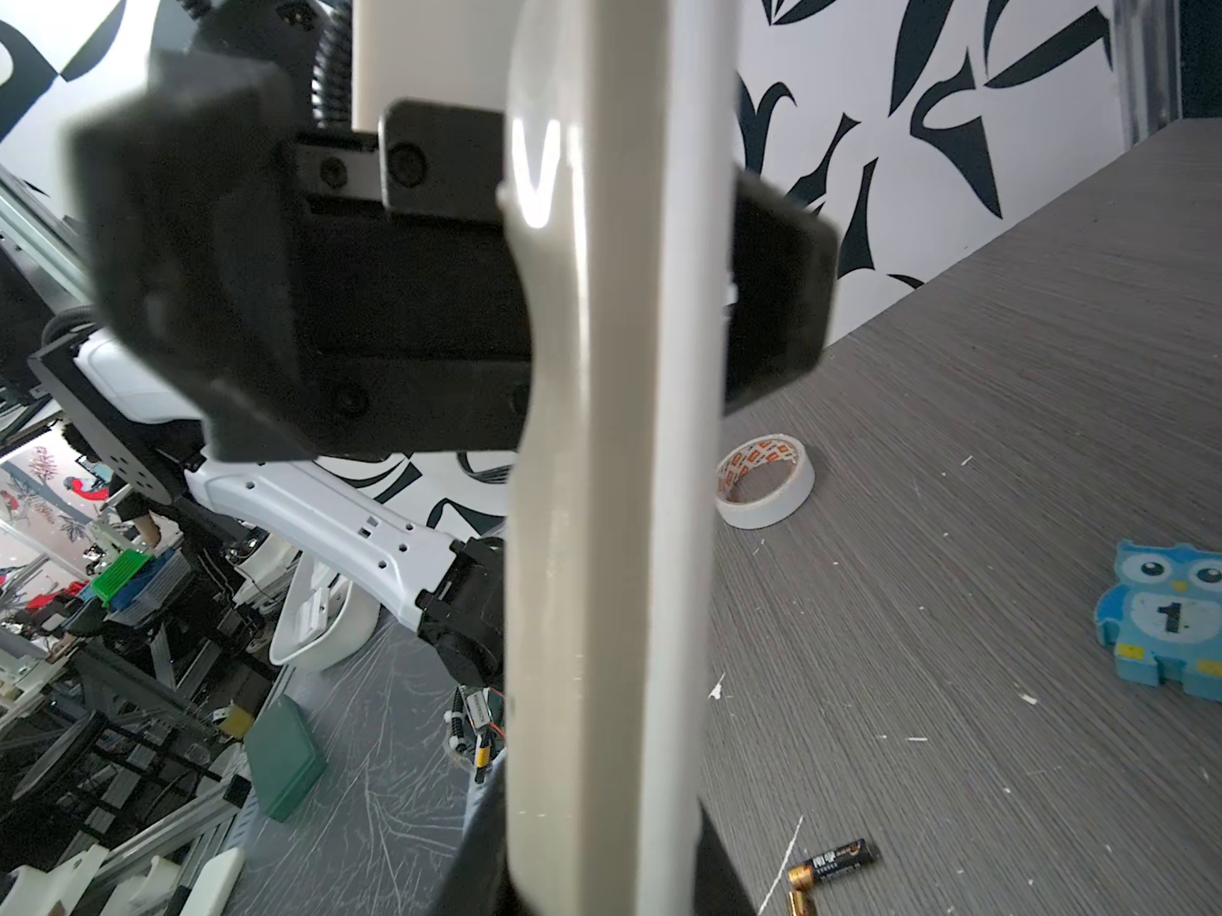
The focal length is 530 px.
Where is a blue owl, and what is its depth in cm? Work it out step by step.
Position in the image: (1183, 626)
Opposite edges: (1178, 680), (1191, 546)
Apparent size = sqrt((1191 - 1178)^2 + (680 - 546)^2) = 135 px
Real size: about 6.6 cm
Distance = focal length * real size / apparent size = 530 * 6.6 / 135 = 25.9 cm
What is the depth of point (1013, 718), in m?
0.27
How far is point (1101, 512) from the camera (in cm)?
31.7
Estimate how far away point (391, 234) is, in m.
0.11
